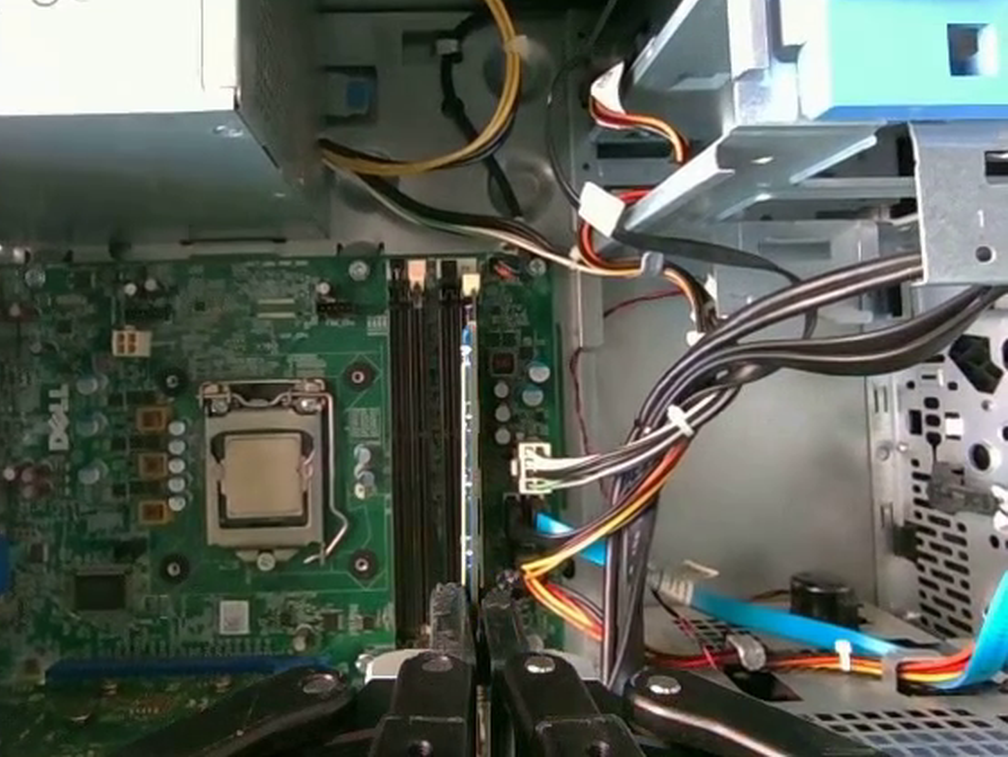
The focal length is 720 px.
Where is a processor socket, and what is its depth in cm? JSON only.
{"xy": [266, 428], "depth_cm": 28.3}
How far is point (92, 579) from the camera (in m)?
0.28
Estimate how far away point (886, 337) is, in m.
0.19
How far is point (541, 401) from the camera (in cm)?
28.8
